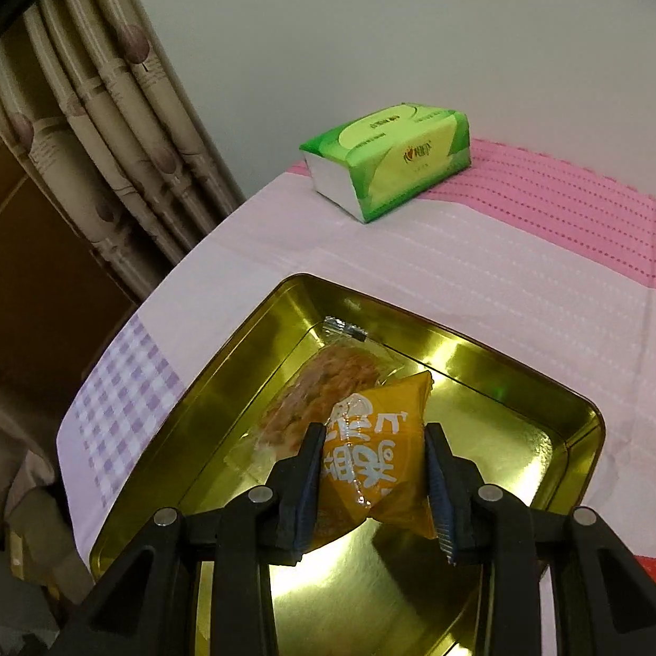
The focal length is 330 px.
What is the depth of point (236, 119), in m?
0.53
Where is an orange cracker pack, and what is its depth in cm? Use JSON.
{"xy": [374, 461], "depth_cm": 9.4}
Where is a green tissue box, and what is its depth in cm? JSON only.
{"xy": [374, 161], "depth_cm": 22.0}
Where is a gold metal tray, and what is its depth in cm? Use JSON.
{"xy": [374, 604], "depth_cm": 12.1}
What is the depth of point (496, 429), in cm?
15.2
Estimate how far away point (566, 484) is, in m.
0.12
